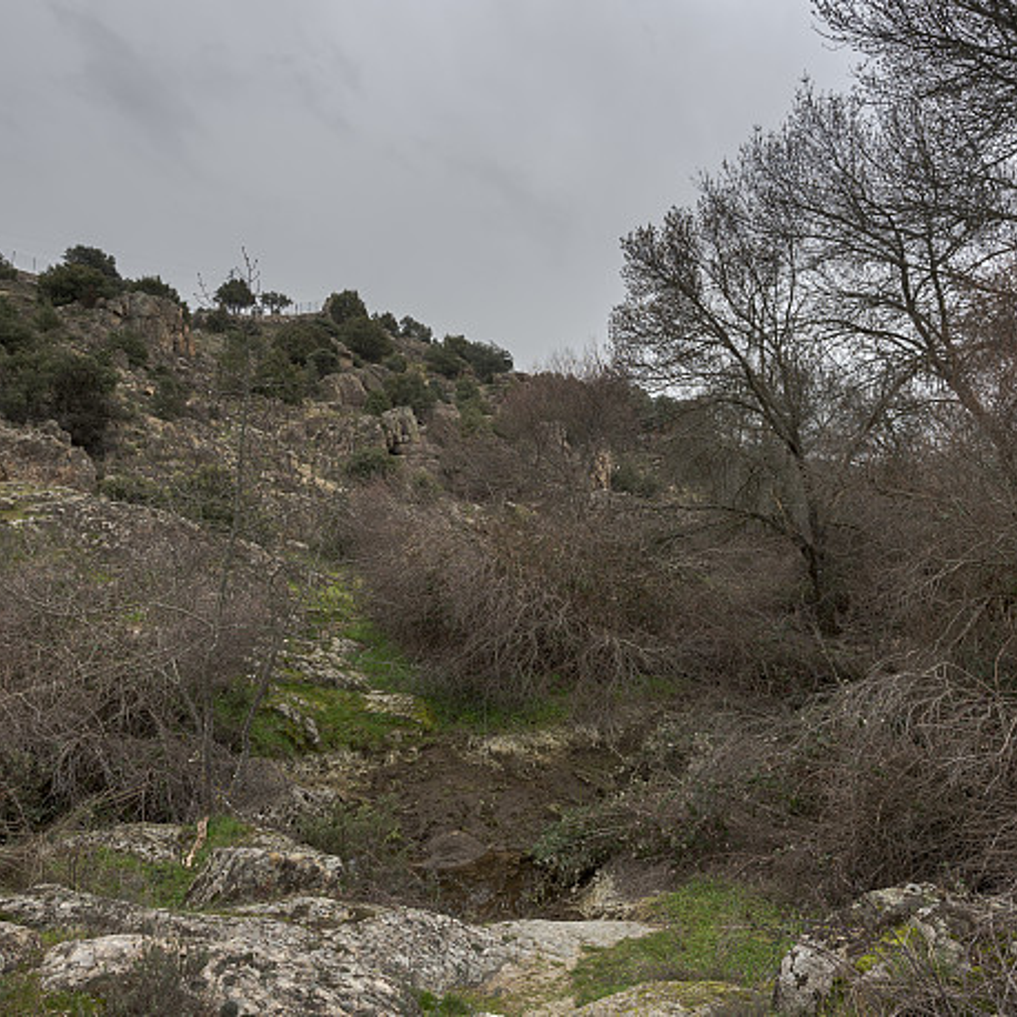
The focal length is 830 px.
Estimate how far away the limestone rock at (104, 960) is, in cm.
256.6
